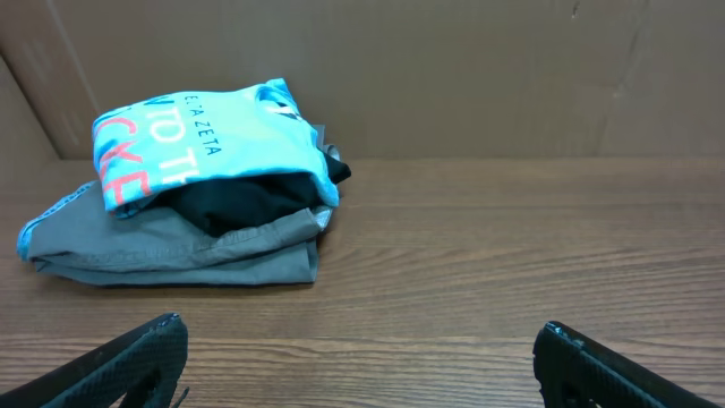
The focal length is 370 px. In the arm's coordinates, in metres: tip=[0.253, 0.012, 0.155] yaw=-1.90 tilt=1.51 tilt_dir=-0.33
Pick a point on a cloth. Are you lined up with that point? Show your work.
Cloth: at (185, 137)
Where the gripper would land if lowered vertically: below the picture
Error right in the picture ~ -0.177 m
Error up in the picture ~ 0.281 m
Picture right, in the arm's axes = (cos(yaw), sin(yaw)) = (cos(-1.90), sin(-1.90)) = (-0.323, -0.946)
Picture up, in the arm's axes = (-sin(yaw), cos(yaw)) = (0.946, -0.323)
Move = error right * picture right + error up * picture up = -0.177 * (-0.323, -0.946) + 0.281 * (0.946, -0.323) = (0.323, 0.077) m
Target = tip + move = (0.253, 0.012) + (0.323, 0.077) = (0.576, 0.089) m
Distance to move = sqrt(0.323**2 + 0.077**2) = 0.332 m
Lined up (within 0.02 m)? 0.332 >= 0.02, so no
